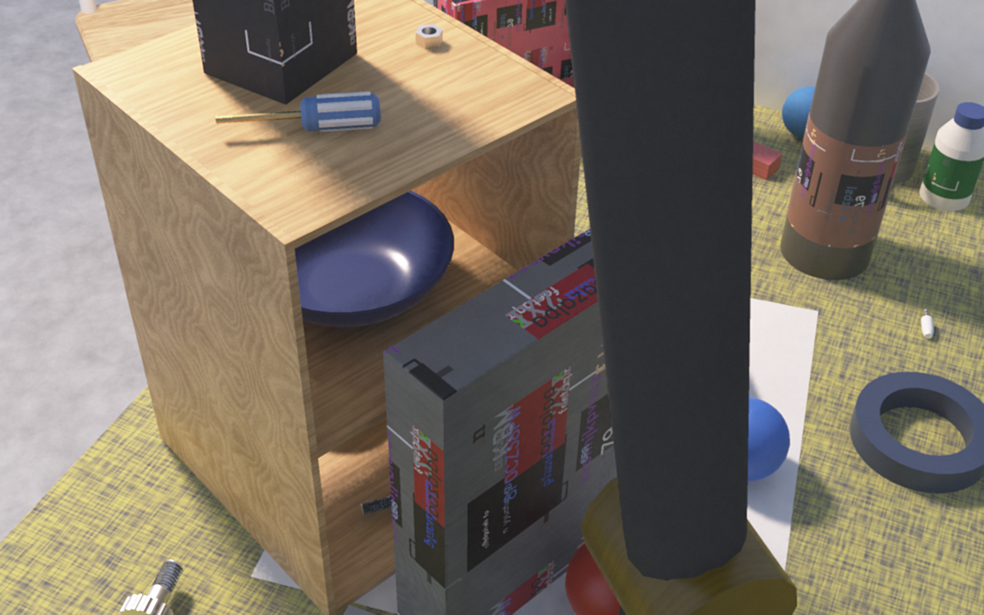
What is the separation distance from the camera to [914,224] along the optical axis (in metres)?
1.26

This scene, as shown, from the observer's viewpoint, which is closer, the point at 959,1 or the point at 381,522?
the point at 381,522

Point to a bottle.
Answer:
(955, 160)

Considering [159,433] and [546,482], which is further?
[159,433]

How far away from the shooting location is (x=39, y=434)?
2120 millimetres

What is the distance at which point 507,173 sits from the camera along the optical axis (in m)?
0.87

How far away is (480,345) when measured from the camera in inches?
28.46

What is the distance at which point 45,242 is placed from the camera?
2.50 metres

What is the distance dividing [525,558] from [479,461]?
146 mm

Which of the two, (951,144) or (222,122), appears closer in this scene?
(222,122)

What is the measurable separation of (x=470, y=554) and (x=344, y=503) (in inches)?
7.54

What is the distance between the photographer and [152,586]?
0.89 m

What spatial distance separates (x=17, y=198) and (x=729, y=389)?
2.34 meters

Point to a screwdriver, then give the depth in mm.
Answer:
(325, 112), 731 mm

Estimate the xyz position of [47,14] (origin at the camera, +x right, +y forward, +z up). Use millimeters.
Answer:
(-1144, 3186, 752)

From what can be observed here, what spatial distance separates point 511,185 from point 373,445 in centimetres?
26.8

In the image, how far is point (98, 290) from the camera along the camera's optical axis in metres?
2.40

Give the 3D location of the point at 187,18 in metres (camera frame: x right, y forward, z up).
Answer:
(-0.556, 2.267, 0.528)

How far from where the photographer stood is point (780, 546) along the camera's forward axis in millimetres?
956
